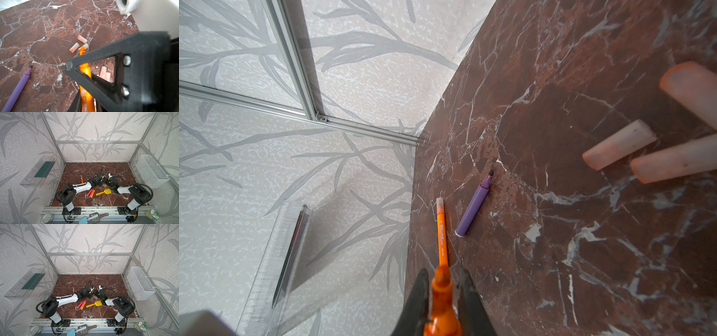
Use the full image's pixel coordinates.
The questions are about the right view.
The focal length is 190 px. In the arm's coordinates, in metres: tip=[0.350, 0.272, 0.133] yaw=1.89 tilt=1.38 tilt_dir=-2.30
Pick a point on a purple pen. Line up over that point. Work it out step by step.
Purple pen: pixel (473, 210)
Going straight down, the gripper lands at: (600, 280)
Offset right in the image ≈ -0.134 m
Offset up in the image ≈ 0.092 m
Image right, in the arm's axes = (cos(yaw), sin(yaw)) = (cos(1.89), sin(1.89)) = (-0.314, 0.949)
Image up, in the arm's axes = (-sin(yaw), cos(yaw)) = (-0.949, -0.314)
Move = offset right · image right + offset up · image up = -0.134 · (-0.314, 0.949) + 0.092 · (-0.949, -0.314) = (-0.045, -0.156) m
Goal = tip + move = (0.350, 0.272) + (-0.045, -0.156) = (0.305, 0.116) m
Distance to move = √((-0.045)² + (-0.156)²) = 0.162 m
Lined up before moving (within 0.02 m)? 0.162 ≥ 0.02, so no
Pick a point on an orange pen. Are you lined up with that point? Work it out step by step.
Orange pen: pixel (442, 232)
Going straight down, the gripper lands at: (600, 280)
Offset right in the image ≈ -0.257 m
Offset up in the image ≈ 0.090 m
Image right, in the arm's axes = (cos(yaw), sin(yaw)) = (cos(1.89), sin(1.89)) = (-0.314, 0.949)
Image up, in the arm's axes = (-sin(yaw), cos(yaw)) = (-0.949, -0.314)
Move = offset right · image right + offset up · image up = -0.257 · (-0.314, 0.949) + 0.090 · (-0.949, -0.314) = (-0.005, -0.272) m
Goal = tip + move = (0.350, 0.272) + (-0.005, -0.272) = (0.345, 0.000) m
Distance to move = √((-0.005)² + (-0.272)²) = 0.272 m
Lined up (within 0.02 m)? 0.272 ≥ 0.02, so no
